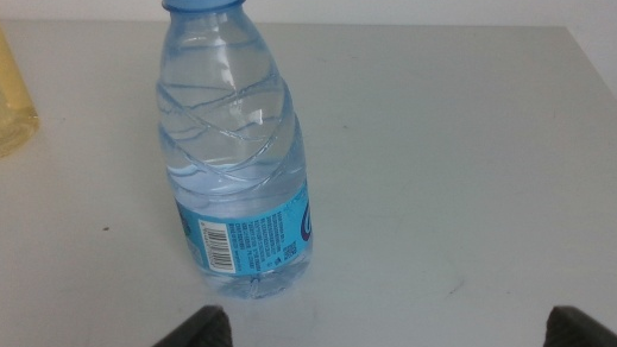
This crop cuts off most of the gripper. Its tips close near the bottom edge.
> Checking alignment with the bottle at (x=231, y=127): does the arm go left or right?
left
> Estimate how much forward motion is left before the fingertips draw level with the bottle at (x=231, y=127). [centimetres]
11.9 cm
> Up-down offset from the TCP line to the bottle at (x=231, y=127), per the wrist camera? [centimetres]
2.3 cm up
